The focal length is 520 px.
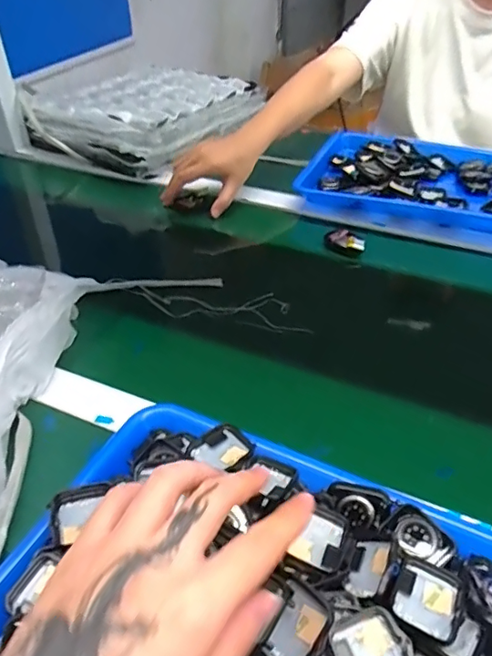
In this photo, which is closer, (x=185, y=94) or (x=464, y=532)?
(x=464, y=532)

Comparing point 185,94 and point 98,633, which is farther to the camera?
point 185,94

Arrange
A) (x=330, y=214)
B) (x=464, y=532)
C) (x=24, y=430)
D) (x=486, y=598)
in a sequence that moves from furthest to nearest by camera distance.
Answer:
(x=330, y=214) > (x=24, y=430) > (x=464, y=532) > (x=486, y=598)

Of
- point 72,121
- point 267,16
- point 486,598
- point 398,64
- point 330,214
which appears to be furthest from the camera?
point 267,16

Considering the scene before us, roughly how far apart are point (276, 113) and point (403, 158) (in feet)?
0.66

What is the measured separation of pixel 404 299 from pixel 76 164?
2.184 ft

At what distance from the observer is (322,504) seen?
1.133ft

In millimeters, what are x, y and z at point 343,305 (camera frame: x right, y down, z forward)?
(193, -44, 1042)

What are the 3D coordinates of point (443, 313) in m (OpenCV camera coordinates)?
(0.407, -0.029, 1.080)

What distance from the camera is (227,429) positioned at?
398mm

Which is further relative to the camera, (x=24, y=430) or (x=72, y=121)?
(x=72, y=121)

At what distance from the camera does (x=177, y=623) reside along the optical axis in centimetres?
19.2

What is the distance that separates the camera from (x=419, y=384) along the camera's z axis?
1135mm

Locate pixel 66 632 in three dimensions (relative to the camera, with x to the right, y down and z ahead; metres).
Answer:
(-0.066, 0.113, 0.194)

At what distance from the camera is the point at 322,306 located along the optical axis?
1.03 metres

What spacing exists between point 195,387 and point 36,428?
0.758 ft

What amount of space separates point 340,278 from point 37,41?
3.629ft

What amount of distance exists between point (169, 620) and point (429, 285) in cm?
96.6

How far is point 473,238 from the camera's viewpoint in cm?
67.9

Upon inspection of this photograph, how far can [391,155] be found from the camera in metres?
0.79

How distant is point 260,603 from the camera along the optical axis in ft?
0.77

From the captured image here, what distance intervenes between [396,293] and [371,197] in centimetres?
39.0

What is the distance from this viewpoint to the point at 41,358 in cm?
46.7
